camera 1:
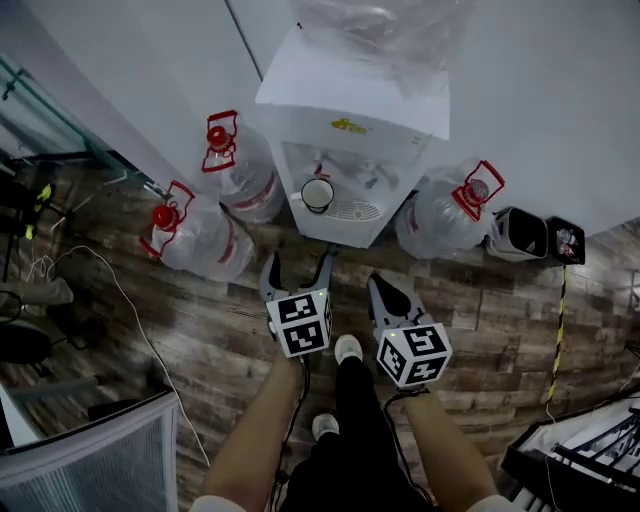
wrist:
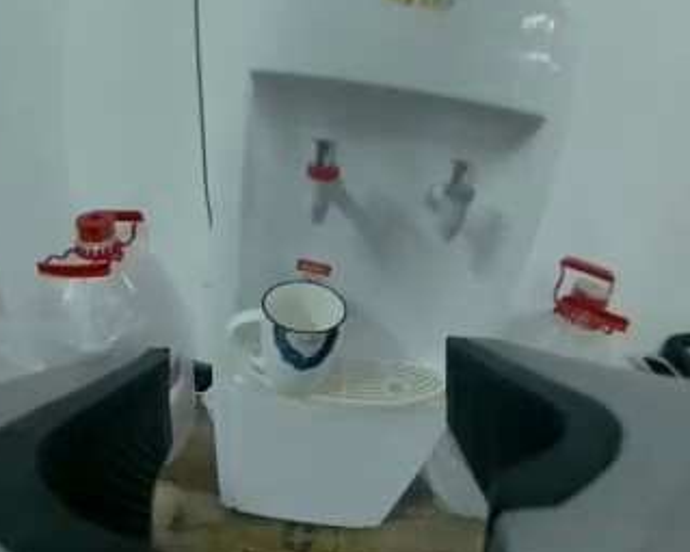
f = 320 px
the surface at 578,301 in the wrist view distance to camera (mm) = 450
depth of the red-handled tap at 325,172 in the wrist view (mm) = 226
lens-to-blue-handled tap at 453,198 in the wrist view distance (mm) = 245
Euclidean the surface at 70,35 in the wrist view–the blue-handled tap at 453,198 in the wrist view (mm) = 661
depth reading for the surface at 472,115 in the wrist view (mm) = 231
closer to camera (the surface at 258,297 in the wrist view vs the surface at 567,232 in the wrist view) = surface at 258,297 in the wrist view
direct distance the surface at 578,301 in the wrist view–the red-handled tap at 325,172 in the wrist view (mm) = 442
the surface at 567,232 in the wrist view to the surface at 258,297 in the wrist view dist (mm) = 599
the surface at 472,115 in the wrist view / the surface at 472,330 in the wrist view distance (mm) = 221
